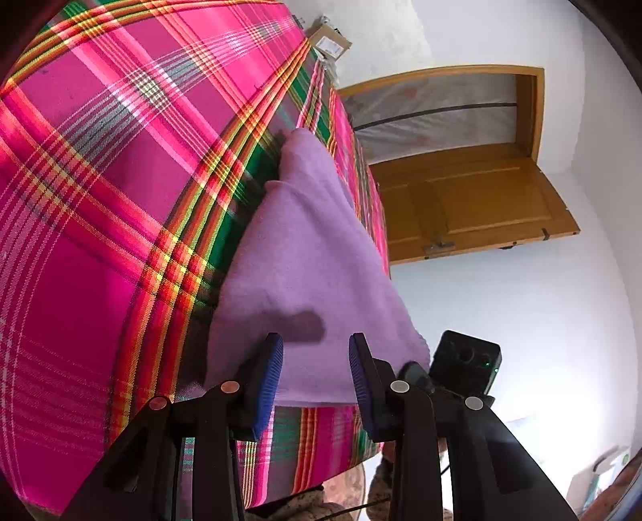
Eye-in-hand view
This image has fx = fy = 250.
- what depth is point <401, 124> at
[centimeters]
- Depth: 159.0 centimeters.
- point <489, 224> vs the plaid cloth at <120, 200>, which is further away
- Point <489, 224>, by depth.
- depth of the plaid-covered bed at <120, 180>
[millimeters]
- Close to 75 millimeters.
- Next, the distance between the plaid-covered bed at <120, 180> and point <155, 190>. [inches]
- Roughly 0.8 inches.
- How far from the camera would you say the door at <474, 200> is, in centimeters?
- 133.8 centimeters or so.
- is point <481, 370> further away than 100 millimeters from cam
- Yep
